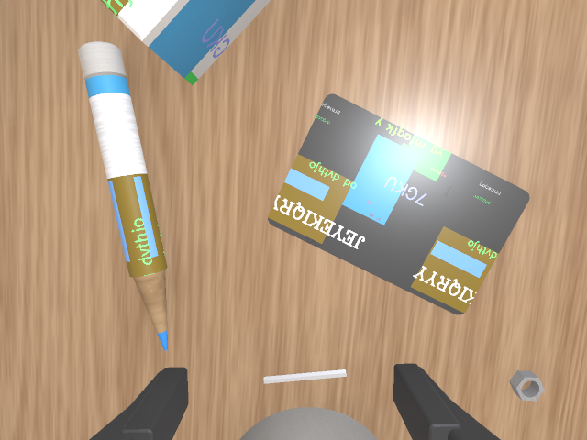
left or right from the jaws to the nut: Right.
the marker depth: 12 cm.
the surface at (221, 371) offset left or right of the gripper: Left by 3 cm.
